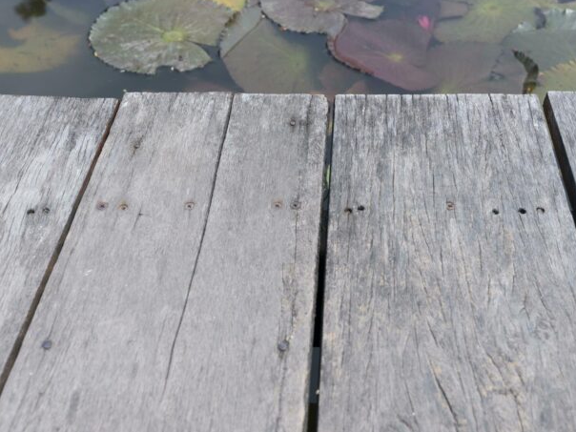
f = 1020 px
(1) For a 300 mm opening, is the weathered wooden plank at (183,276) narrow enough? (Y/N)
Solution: Y
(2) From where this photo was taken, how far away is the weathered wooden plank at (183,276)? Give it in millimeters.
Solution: 761 mm
